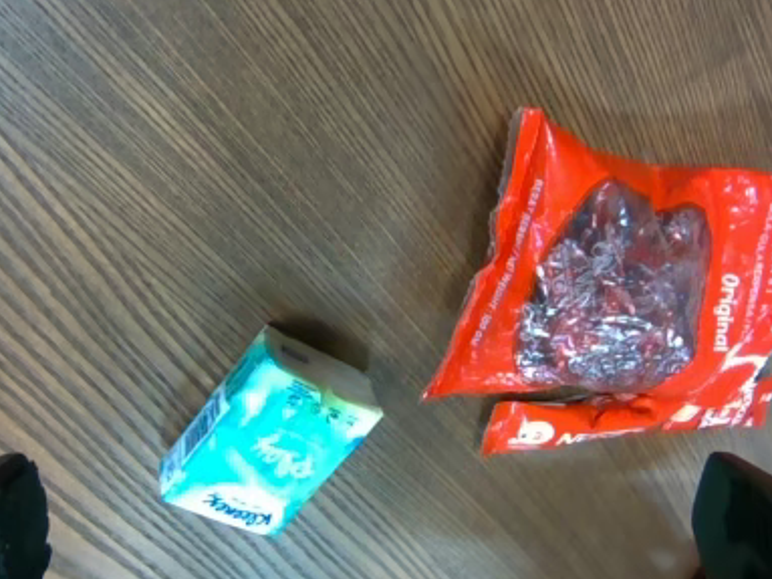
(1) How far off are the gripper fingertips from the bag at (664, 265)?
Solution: About 17.1 centimeters.
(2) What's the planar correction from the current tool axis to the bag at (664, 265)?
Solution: Right: 10.4 centimeters / down: 3.2 centimeters.
